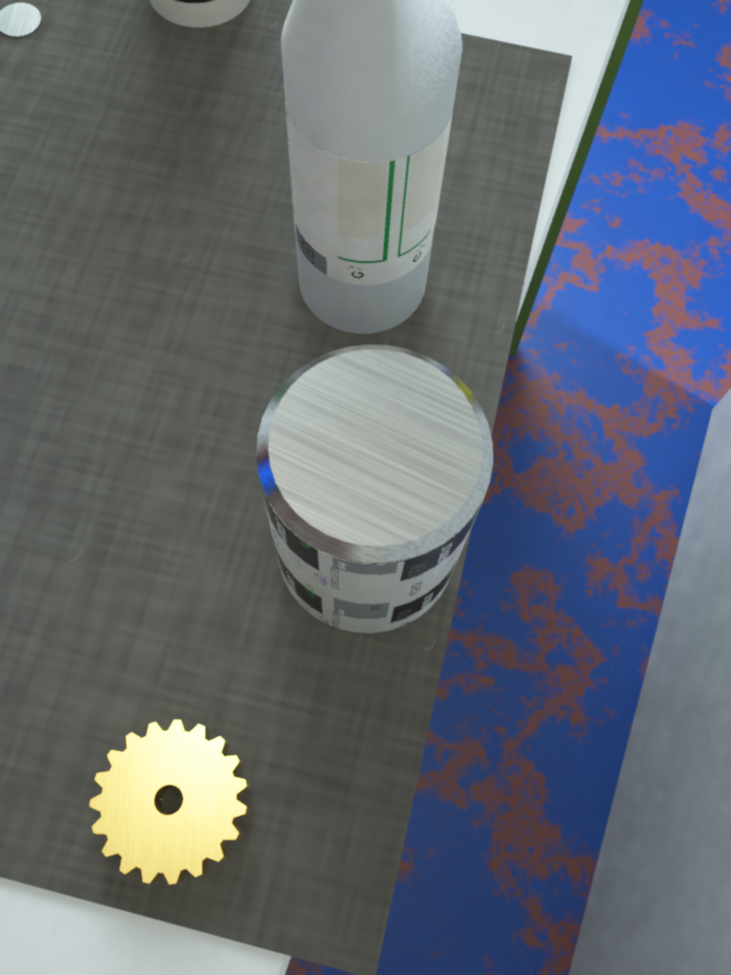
Pixel (363, 95) lies at roughly 290 mm from the camera.
Between the coin near (19, 20) and the gear near (145, 814), the one more in the foreground is the gear.
The range from the camera to the can near (371, 483) is 279 mm.
The scene depth at pixel (322, 119) is 303 mm.
The scene depth at pixel (368, 277) is 380 mm.
The straight-line distance between the gear near (145, 814) and the can near (371, 483) is 155 mm.
The photo places pixel (574, 772) at a depth of 1143 mm.
